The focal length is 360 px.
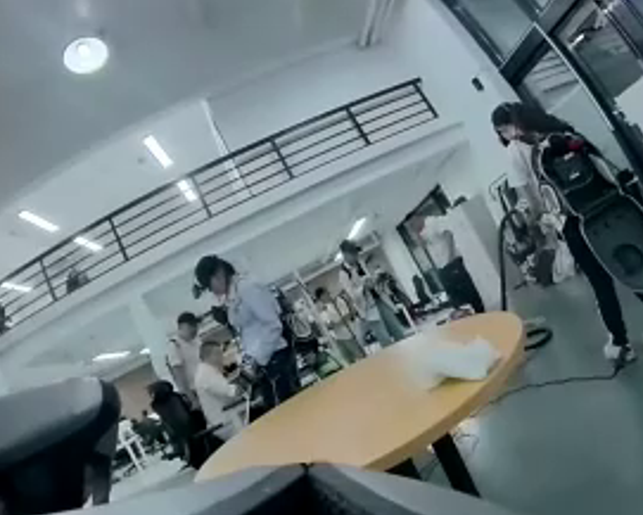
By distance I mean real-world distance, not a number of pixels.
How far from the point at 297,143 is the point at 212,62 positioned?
1.111 meters

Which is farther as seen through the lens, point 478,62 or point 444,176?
point 444,176

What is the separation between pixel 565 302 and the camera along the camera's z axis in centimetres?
200.3

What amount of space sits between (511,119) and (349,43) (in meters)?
2.918

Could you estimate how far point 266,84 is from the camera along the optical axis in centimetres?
333.0

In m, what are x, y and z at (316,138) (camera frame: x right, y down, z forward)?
(-0.042, -1.086, 3.211)

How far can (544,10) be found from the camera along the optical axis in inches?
76.45

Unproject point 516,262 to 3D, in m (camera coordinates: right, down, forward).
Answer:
(1.766, 0.020, 3.025)

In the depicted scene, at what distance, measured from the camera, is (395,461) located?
0.392 meters

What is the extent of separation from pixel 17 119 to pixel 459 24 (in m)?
3.760

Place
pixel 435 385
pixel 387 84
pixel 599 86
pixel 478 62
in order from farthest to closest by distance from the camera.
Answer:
pixel 387 84, pixel 478 62, pixel 599 86, pixel 435 385

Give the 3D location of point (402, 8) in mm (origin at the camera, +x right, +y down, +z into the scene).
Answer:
(751, -2346, 2999)

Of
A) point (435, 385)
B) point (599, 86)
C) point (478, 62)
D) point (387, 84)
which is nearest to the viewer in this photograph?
point (435, 385)

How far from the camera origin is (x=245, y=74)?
10.816ft

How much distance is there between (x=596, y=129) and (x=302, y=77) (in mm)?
2578

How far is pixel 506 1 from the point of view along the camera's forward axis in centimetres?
221.5

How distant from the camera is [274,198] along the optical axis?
2.772m

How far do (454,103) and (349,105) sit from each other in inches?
37.21

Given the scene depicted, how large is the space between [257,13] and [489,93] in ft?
6.887

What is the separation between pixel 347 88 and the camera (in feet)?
10.939

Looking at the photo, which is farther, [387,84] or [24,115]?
[387,84]

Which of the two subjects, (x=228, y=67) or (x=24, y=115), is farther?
(x=228, y=67)

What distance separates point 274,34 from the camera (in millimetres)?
3132
